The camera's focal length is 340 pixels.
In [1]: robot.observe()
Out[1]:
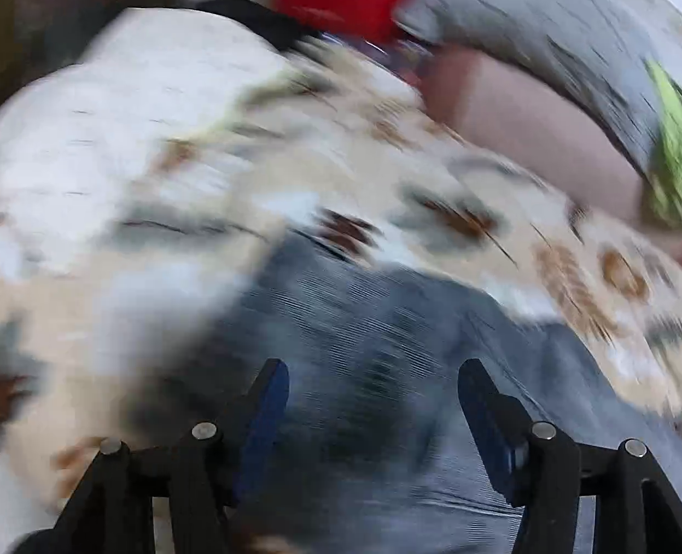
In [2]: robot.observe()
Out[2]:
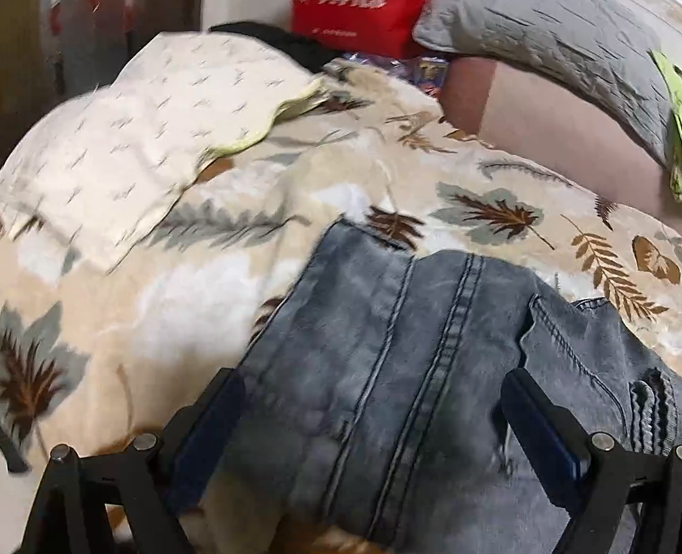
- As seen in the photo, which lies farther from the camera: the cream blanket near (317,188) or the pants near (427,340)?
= cream blanket
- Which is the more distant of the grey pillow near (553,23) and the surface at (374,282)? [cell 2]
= grey pillow near (553,23)
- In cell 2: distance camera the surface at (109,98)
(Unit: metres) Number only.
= 0.285
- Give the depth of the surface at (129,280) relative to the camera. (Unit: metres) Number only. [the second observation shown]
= 0.209
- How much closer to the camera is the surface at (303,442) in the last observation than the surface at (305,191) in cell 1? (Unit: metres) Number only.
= 0.131
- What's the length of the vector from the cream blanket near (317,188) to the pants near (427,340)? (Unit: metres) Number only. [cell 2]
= 0.150
